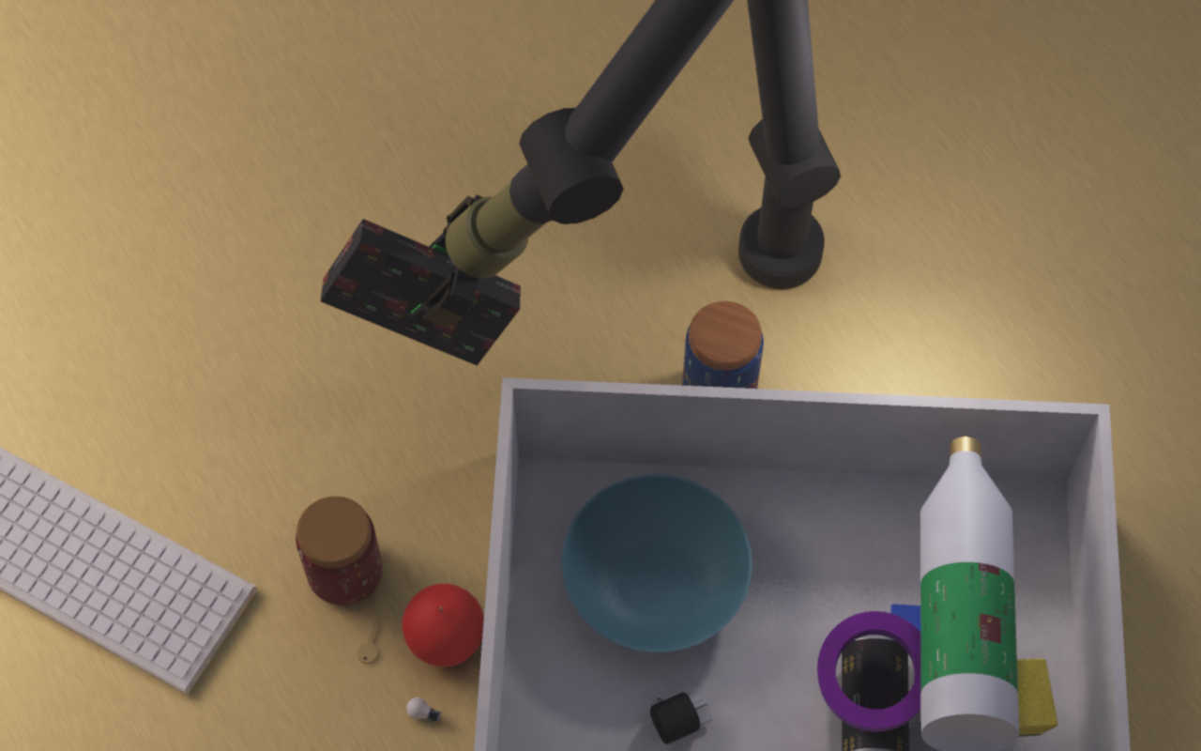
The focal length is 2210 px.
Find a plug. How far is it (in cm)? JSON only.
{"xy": [678, 716], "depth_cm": 217.1}
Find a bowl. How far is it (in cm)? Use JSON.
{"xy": [657, 563], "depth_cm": 227.9}
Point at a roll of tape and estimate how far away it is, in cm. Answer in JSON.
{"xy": [841, 642], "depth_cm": 211.0}
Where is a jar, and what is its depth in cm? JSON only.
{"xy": [339, 550], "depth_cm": 217.1}
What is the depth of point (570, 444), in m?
2.300
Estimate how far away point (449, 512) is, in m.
2.312
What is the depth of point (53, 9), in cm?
259.9
